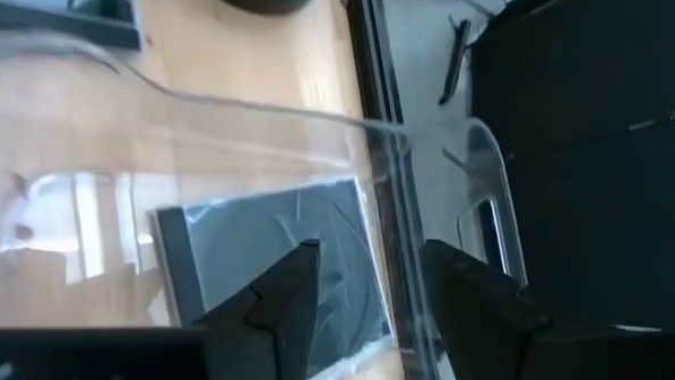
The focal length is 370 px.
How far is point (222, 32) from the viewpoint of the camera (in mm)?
235

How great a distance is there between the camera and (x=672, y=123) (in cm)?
131.4

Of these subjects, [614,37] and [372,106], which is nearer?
[372,106]

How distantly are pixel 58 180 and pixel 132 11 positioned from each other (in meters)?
0.098

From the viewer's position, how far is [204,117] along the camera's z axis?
21.9 centimetres

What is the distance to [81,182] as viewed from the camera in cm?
17.3

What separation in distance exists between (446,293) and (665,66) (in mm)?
1815

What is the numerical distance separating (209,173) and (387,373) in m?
0.198

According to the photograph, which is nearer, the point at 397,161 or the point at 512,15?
the point at 397,161

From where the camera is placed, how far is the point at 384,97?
314 mm

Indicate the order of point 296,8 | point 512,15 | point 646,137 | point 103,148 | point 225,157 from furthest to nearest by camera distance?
point 512,15 > point 646,137 > point 296,8 > point 225,157 > point 103,148

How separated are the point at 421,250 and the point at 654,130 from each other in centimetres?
154.1

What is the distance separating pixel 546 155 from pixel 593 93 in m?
0.305

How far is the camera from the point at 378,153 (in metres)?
0.309

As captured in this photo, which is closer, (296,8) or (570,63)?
(296,8)

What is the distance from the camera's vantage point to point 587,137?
1511 millimetres

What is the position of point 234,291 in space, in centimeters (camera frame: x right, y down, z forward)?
(-5.9, 5.8, 21.2)

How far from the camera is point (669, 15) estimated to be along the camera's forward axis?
4.604 ft

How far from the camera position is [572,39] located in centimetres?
166.4

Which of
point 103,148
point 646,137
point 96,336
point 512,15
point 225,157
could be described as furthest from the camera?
point 512,15

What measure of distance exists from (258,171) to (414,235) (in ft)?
0.470

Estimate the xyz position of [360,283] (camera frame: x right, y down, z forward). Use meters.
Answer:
(0.017, 0.070, 0.276)

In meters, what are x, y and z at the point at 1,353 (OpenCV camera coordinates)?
(-0.033, 0.016, 0.036)
